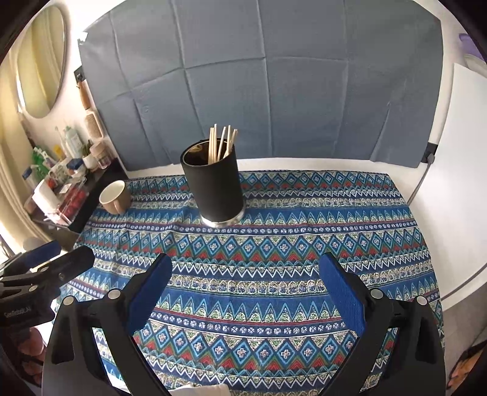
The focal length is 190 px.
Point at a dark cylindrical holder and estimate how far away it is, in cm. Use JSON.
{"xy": [213, 185], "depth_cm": 33.7}
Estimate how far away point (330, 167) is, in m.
0.517
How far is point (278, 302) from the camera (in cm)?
28.7
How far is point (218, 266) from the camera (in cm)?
34.7
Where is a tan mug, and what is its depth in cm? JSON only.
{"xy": [115, 197], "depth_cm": 43.2}
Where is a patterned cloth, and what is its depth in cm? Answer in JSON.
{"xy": [246, 314], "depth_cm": 27.8}
